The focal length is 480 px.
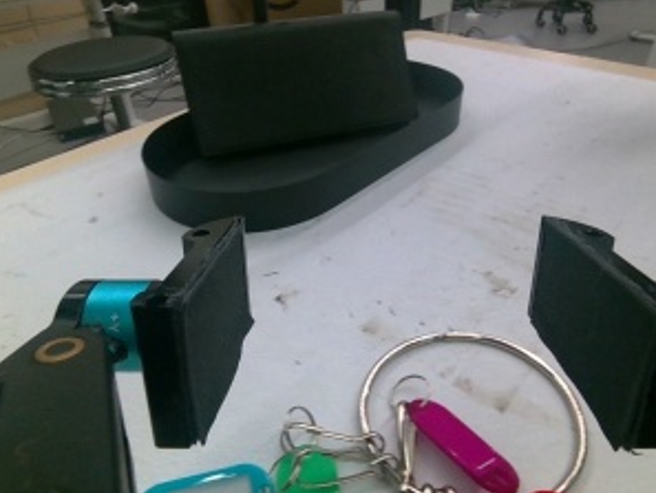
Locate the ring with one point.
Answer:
(471, 414)

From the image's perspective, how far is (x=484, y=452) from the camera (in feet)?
0.559

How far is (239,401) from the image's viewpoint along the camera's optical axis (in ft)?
0.666

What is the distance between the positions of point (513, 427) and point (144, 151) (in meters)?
0.283

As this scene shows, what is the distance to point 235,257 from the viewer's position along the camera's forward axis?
0.321 feet

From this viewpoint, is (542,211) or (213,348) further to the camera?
(542,211)

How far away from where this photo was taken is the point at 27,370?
0.063 metres

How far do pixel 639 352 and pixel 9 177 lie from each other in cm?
45.6

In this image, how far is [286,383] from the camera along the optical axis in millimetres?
209

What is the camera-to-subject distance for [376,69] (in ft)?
1.310

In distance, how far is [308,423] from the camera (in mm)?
193

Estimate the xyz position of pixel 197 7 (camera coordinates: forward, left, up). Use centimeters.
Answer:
(266.7, 72.1, 132.6)

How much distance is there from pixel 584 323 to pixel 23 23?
2157 mm

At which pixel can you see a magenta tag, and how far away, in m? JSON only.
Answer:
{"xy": [456, 445], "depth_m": 0.172}

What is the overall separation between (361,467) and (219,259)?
12.0 cm

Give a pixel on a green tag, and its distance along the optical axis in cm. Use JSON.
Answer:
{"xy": [310, 478], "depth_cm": 16.8}

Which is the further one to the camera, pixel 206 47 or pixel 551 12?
pixel 551 12

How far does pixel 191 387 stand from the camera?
0.077 meters

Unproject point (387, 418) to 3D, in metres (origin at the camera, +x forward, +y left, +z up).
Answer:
(0.192, -0.024, -0.070)

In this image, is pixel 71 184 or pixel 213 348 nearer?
pixel 213 348
